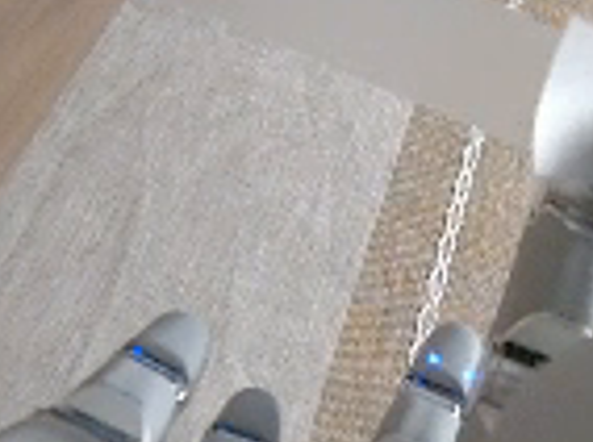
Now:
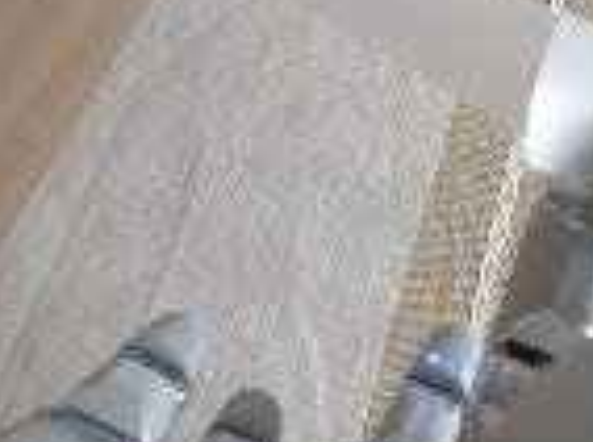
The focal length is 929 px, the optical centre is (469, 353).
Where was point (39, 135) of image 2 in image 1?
out of view
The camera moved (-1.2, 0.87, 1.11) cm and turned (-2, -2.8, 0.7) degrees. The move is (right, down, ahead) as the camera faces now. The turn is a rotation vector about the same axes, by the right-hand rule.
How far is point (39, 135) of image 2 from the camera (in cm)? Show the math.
In image 1: out of view, so can't triangulate
Estimated depth ≈ 53.5 cm
